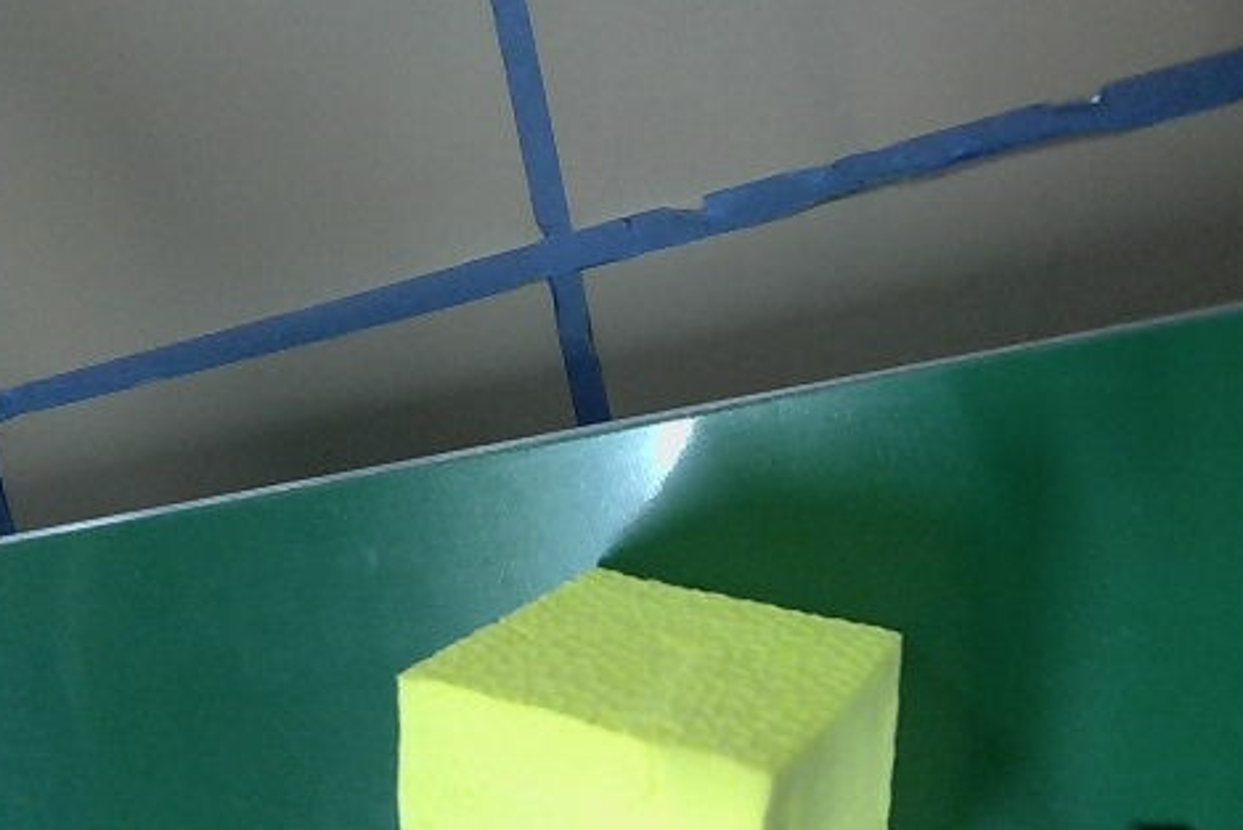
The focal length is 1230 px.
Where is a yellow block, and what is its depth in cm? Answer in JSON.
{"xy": [648, 786], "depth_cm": 16.1}
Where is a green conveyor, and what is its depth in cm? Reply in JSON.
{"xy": [1178, 560], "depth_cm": 18.3}
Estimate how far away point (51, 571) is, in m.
0.30
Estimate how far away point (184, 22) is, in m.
0.36
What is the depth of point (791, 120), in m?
0.28
